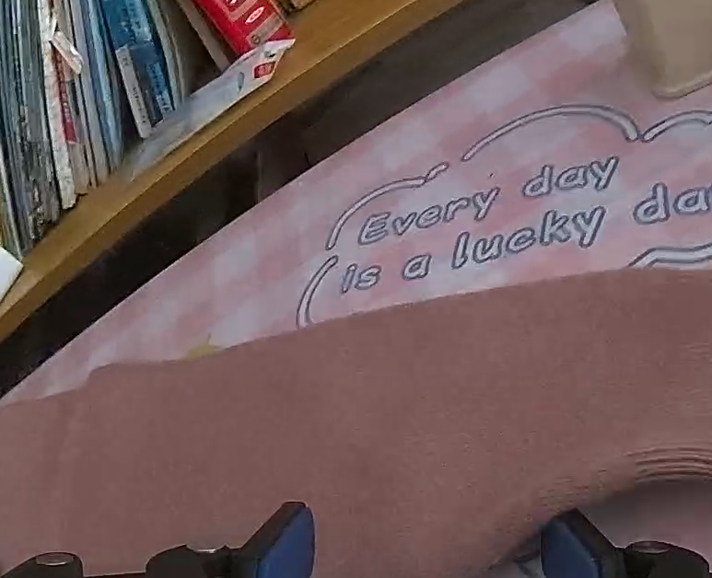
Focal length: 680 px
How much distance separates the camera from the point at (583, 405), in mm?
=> 167mm
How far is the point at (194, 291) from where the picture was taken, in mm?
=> 353mm
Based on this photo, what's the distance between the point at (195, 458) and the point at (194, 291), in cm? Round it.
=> 13cm
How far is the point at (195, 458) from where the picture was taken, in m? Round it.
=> 0.24m
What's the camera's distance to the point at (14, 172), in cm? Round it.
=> 44cm
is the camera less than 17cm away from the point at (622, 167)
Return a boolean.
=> False
